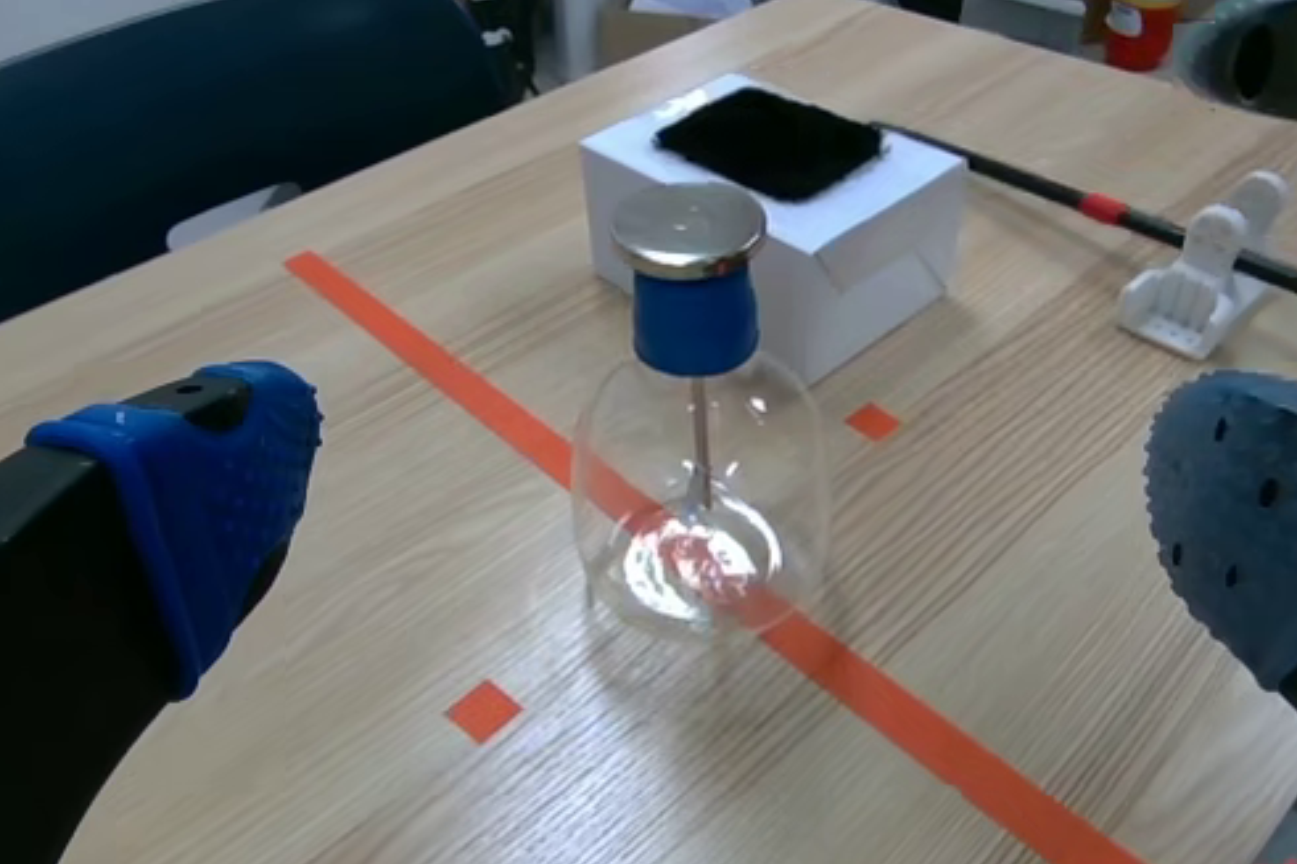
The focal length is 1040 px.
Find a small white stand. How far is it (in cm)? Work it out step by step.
Pixel: (1184, 305)
Endpoints: (1152, 340), (1287, 195)
Size in the image = sqrt((1287 - 1152)**2 + (340 - 195)**2) = 198 px
Physical size ~ 9.4 cm
Depth = focal length * physical size / size in the image = 1040 * 9.4 / 198 = 49.4 cm
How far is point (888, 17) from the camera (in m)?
0.841
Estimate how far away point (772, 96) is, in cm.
54.2
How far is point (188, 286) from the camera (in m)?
0.585
